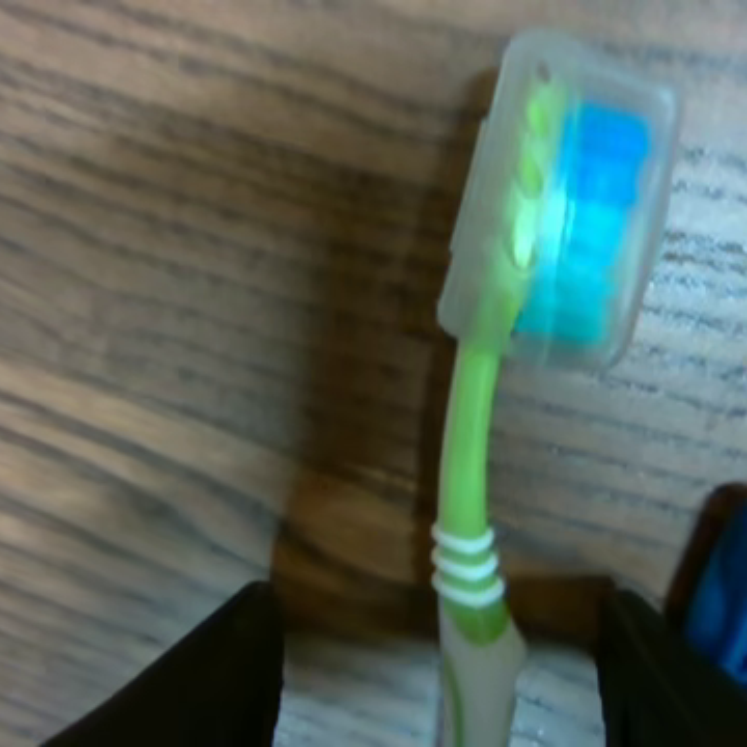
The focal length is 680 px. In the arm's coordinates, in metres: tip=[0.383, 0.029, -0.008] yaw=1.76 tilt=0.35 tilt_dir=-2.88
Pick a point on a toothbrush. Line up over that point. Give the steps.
Toothbrush: pixel (561, 216)
Going straight down, the gripper lands at: (439, 614)
Error right in the image ≈ 0.014 m
Error up in the image ≈ 0.053 m
Image right, in the arm's axes = (cos(yaw), sin(yaw)) = (cos(1.76), sin(1.76)) = (-0.188, 0.982)
Image up, in the arm's axes = (-sin(yaw), cos(yaw)) = (-0.982, -0.188)
Move = error right · image right + error up · image up = 0.014 · (-0.188, 0.982) + 0.053 · (-0.982, -0.188) = (-0.055, 0.004) m
Goal = tip + move = (0.383, 0.029) + (-0.055, 0.004) = (0.328, 0.033) m
Distance to move = √((-0.055)² + 0.004²) = 0.055 m
Lined up before moving (within 0.02 m)? 0.055 ≥ 0.02, so no
